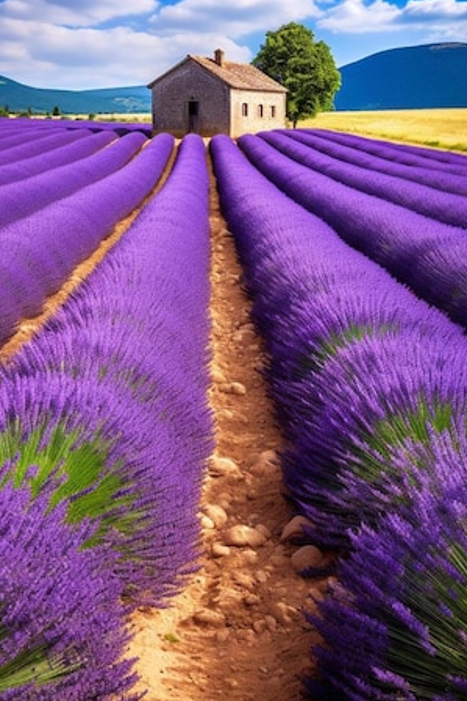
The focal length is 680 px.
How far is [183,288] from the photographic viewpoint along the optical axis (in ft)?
13.5

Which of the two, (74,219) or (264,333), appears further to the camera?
(74,219)

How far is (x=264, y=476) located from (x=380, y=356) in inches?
29.5

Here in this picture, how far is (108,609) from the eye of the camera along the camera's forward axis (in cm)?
153

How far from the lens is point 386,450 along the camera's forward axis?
200 cm

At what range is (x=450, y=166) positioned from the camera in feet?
47.5

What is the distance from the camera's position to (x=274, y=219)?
639 cm

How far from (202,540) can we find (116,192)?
8005 mm

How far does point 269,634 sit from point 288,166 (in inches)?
512

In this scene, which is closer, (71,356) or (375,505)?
(375,505)

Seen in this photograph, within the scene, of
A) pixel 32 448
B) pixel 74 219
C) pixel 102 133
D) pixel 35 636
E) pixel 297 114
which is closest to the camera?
pixel 35 636

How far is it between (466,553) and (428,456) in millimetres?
535

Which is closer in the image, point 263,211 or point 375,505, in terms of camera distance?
point 375,505

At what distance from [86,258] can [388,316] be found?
4.83m

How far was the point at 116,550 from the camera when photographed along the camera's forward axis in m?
1.73

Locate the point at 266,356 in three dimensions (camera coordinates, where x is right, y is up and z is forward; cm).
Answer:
(19, -3, 397)

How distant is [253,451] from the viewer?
313 cm

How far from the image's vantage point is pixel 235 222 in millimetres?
8526

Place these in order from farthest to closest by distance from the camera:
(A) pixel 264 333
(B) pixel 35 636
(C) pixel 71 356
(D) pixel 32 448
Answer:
(A) pixel 264 333
(C) pixel 71 356
(D) pixel 32 448
(B) pixel 35 636

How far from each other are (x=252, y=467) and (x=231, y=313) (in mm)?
2701

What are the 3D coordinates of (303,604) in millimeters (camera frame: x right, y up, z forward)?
(205, -739, 2033)

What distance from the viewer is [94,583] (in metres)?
1.35

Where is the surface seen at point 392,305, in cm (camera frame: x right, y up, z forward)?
(79, 23, 333)
